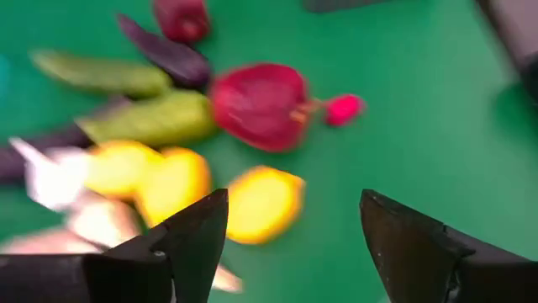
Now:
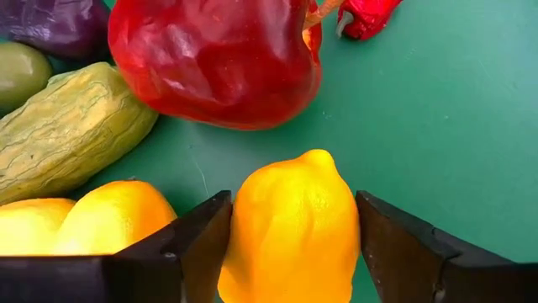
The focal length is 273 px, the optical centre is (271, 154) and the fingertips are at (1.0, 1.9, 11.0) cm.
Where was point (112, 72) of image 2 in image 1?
[203, 101]
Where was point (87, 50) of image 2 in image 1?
[194, 84]
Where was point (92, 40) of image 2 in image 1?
[199, 82]
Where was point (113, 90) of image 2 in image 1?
[200, 109]
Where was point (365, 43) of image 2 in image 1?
[339, 127]
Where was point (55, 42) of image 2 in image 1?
[179, 75]
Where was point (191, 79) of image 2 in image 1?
[242, 118]
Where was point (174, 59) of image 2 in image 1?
[240, 109]
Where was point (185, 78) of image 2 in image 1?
[240, 117]
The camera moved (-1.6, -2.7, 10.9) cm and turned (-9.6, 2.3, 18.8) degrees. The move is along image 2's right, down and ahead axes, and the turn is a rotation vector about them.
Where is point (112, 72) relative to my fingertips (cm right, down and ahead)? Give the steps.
Same point in image 1: (203, 101)
Lens distortion: small
With the camera's turn undone = (203, 101) rotated by (9.6, -2.3, -18.8) degrees = (166, 80)
Disparity in x = 166 − 112 = 54 px
Pixels from centre = 166 − 271 = -105 px
Depth = (focal length × move right − pixels from centre × move ahead) ÷ disparity = (273 × (-1.6) − (-105) × 10.9) ÷ 54 = (-436.8 − (-1144.5)) ÷ 54 = 707.7 ÷ 54 = 13.1 cm
Right of the camera = (x − centre x) × depth ÷ focal length = (112 − 271) × 13.1 ÷ 273 = -7.6 cm
Down from the camera = (y − centre y) × depth ÷ focal length = (72 − 154) × 13.1 ÷ 273 = -3.9 cm
From the fingertips = (right, down, depth) − fingertips = (-7.6, -3.9, 13.1) − (1.0, 1.9, 11.0) = (-8.6, -5.8, 2.1) cm
Would the fingertips close on that exact spot? no
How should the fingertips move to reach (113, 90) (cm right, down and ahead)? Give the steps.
Same point in image 1: (200, 109)
Lens distortion: small
With the camera's turn undone = (200, 109) rotated by (9.6, -2.3, -18.8) degrees = (167, 89)
Disparity in x = 167 − 113 = 54 px
Pixels from centre = 167 − 271 = -104 px
Depth = (focal length × move right − pixels from centre × move ahead) ÷ disparity = (273 × (-1.6) − (-104) × 10.9) ÷ 54 = (-436.8 − (-1133.6)) ÷ 54 = 696.8 ÷ 54 = 12.9 cm
Right of the camera = (x − centre x) × depth ÷ focal length = (113 − 271) × 12.9 ÷ 273 = -7.5 cm
Down from the camera = (y − centre y) × depth ÷ focal length = (90 − 154) × 12.9 ÷ 273 = -3.0 cm
From the fingertips = (right, down, depth) − fingertips = (-7.5, -3.0, 12.9) − (1.0, 1.9, 11.0) = (-8.5, -4.9, 1.9) cm
Would the fingertips close on that exact spot? no
